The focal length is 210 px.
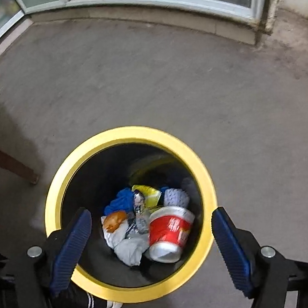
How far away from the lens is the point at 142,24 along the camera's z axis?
897 mm

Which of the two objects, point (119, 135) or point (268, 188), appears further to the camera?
point (268, 188)

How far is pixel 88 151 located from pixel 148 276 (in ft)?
0.81

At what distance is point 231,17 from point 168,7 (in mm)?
283

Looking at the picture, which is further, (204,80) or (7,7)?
(7,7)

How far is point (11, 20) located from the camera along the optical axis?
1.12m

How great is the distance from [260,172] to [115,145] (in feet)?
1.34

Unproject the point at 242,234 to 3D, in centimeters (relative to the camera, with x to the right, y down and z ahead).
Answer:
(4.2, 3.8, 8.6)

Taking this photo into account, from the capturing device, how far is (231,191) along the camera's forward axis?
0.52 meters

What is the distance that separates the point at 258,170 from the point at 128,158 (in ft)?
1.21

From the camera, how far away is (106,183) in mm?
438

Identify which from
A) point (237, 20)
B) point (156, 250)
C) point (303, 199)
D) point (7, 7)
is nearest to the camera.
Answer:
point (156, 250)

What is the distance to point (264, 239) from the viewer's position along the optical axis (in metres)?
0.46

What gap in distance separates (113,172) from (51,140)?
0.41m

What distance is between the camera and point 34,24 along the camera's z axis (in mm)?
1271

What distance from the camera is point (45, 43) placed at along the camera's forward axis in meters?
1.04

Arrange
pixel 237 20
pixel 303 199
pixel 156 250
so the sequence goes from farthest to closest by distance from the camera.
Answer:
pixel 237 20 > pixel 303 199 > pixel 156 250

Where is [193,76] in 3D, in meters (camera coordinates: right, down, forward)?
(0.141, -0.276, 0.696)

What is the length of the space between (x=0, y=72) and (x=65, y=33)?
0.55 metres

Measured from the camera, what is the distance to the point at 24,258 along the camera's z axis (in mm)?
65

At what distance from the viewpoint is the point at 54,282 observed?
0.200ft

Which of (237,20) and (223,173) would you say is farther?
(237,20)

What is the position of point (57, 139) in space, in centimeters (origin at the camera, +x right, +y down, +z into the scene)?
(-35.3, -5.2, 69.6)
